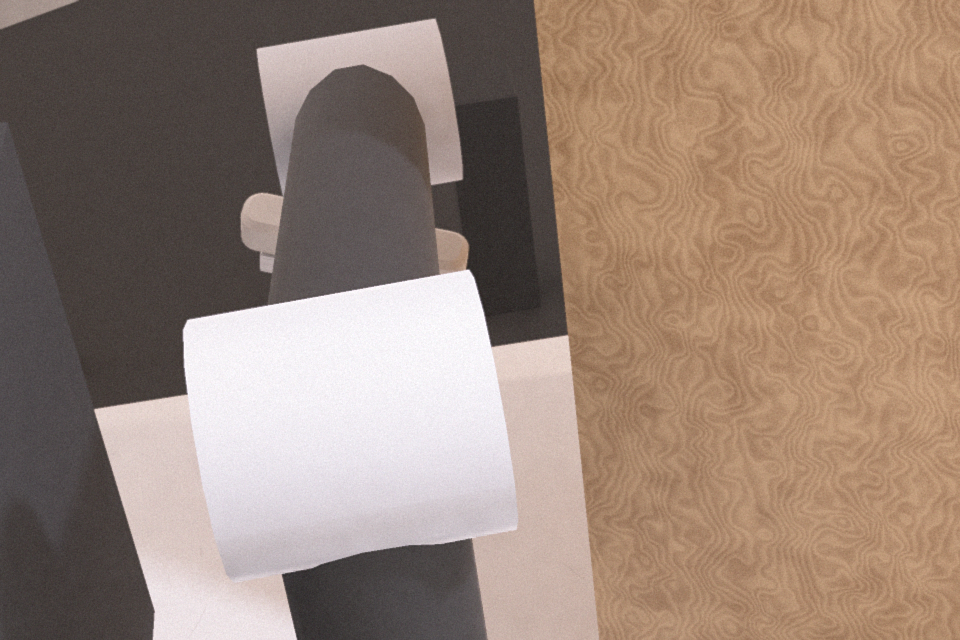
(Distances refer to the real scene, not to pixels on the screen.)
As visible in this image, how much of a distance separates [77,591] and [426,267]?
9.68 inches

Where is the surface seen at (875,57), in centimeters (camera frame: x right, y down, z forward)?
(17.3, -11.5, 77.6)

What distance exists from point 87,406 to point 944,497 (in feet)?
1.496

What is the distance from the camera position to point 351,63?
1.078 meters

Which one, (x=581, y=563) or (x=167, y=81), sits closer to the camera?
(x=581, y=563)

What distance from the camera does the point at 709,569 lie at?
1.002 meters

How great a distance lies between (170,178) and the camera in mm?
3661

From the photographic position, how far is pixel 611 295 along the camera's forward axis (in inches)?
36.07

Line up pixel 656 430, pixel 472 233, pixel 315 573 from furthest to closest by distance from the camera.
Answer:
pixel 472 233, pixel 656 430, pixel 315 573

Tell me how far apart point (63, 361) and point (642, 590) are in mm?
359

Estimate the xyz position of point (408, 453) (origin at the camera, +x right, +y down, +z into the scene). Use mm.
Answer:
(-26, 49, 649)

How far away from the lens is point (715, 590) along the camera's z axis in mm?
1009

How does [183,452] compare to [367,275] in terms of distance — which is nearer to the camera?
[367,275]

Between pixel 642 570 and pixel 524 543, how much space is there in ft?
0.833

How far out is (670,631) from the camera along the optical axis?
1.045 meters

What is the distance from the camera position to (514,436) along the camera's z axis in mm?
1371

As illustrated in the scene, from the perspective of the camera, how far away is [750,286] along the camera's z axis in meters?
0.876

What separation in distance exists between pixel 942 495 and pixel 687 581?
0.174 metres

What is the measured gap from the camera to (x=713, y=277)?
88.2 cm

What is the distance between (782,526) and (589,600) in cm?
28.4

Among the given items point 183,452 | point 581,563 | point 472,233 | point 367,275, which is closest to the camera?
point 367,275

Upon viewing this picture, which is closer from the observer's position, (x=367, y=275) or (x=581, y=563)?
(x=367, y=275)

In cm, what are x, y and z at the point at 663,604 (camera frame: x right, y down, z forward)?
(10.7, 16.6, 103.4)
